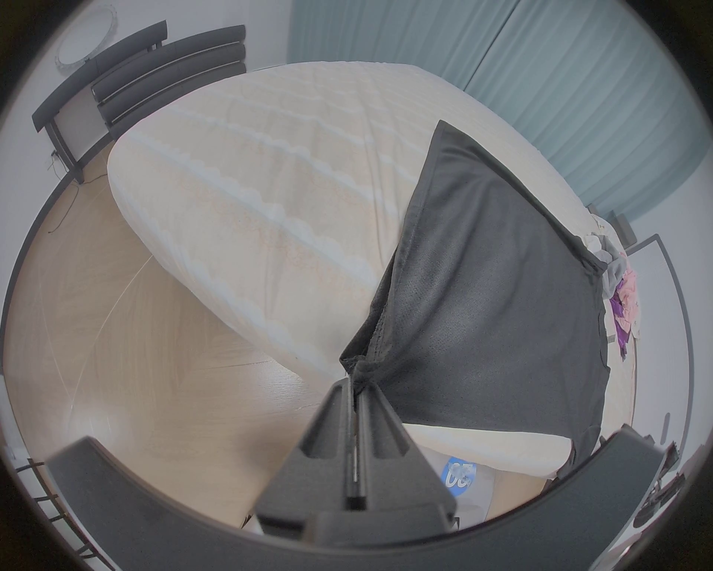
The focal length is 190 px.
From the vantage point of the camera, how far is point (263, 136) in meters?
0.18

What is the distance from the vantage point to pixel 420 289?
149 millimetres

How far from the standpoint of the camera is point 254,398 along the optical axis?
452 mm

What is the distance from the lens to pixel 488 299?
0.539 ft

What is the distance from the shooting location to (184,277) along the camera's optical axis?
14.9 centimetres

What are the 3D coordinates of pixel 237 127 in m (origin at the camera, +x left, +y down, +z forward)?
(0.146, -0.196, 0.175)

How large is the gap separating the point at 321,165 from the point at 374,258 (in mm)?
114

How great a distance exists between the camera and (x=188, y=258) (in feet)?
0.44

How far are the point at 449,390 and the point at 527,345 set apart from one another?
11.3cm

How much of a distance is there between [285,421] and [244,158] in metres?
0.59

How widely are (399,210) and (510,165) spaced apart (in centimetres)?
43.0

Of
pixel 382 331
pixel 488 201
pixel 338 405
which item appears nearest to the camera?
pixel 338 405

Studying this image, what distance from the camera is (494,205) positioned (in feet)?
0.72

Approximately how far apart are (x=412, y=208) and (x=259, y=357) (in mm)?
533

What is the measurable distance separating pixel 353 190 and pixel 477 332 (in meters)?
0.17

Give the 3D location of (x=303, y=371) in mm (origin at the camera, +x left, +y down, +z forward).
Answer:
(42, 70, 146)

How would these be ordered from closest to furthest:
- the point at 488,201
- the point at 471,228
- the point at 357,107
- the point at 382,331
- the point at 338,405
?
1. the point at 338,405
2. the point at 382,331
3. the point at 471,228
4. the point at 488,201
5. the point at 357,107

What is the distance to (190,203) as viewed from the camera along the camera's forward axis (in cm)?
13.5

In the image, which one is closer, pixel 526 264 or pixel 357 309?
pixel 357 309

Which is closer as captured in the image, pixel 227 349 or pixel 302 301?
pixel 302 301

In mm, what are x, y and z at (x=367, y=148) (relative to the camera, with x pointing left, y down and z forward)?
(-15, -166, 206)

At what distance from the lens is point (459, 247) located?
0.570 feet

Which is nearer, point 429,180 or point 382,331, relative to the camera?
point 382,331
